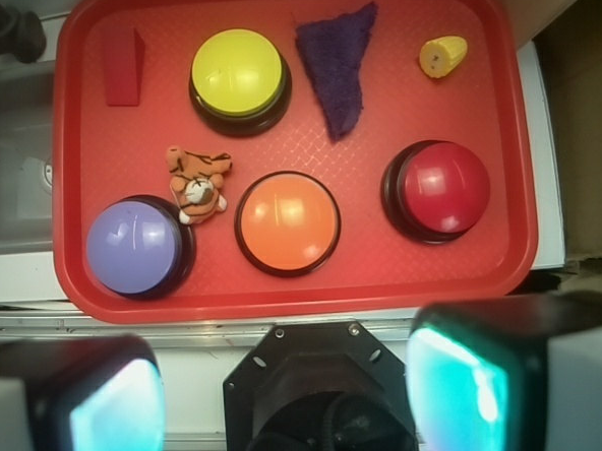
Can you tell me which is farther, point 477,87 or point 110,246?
point 477,87

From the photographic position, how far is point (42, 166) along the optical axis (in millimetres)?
306

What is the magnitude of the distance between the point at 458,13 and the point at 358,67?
0.388ft

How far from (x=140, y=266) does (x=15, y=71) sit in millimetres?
263

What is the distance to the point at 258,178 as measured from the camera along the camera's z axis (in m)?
0.300

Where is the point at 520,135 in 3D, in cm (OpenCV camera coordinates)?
(19.5, -8.0, 29.3)

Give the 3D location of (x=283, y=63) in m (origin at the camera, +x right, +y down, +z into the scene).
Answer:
(-0.015, -0.140, 0.289)

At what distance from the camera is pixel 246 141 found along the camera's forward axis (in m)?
0.303

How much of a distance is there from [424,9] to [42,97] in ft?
1.254

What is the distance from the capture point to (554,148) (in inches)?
12.60

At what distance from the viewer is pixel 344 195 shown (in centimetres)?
30.1

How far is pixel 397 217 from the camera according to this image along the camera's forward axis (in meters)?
0.287

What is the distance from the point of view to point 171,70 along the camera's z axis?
0.306m

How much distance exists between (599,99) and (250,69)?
0.991 ft

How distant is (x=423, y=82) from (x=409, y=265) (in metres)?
0.168

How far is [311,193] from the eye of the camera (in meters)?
0.261

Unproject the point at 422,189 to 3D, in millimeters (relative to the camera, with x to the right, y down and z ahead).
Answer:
(96, -28, 266)

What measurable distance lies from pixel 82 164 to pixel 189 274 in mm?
145

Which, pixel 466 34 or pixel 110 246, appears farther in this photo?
pixel 466 34

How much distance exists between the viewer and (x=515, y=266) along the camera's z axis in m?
0.294
